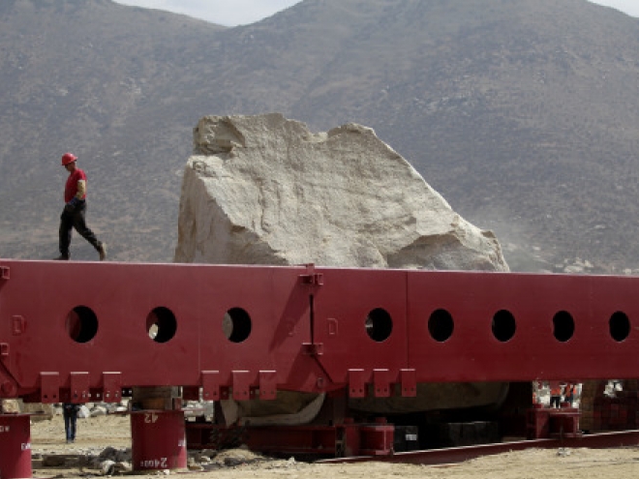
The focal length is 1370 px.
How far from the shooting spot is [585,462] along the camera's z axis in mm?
15365

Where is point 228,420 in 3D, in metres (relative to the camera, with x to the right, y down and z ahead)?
(-1.23, 2.43, 18.31)

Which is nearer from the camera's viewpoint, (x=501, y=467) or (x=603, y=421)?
(x=501, y=467)

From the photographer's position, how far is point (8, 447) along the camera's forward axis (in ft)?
46.4

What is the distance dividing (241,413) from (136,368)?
364 cm

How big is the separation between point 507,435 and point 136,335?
6071 millimetres

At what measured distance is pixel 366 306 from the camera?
1618 centimetres

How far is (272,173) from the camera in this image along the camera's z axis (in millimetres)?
18822

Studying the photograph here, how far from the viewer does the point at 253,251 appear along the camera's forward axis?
1798 cm

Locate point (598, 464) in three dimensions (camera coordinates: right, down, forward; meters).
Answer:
(3.04, 2.46, 14.92)

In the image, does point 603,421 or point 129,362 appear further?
point 603,421

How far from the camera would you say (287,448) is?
16.9 meters

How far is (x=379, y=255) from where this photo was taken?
1860 centimetres

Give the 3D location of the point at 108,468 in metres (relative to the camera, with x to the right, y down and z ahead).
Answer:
(-2.54, 2.77, 16.49)

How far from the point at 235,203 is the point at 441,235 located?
9.63ft

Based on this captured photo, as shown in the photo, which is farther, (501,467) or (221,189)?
(221,189)

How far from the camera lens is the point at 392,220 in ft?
62.3

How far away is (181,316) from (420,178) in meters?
5.86

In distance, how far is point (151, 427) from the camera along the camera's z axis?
592 inches

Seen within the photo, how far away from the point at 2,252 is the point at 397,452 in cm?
6147

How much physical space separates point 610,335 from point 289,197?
4.67 meters
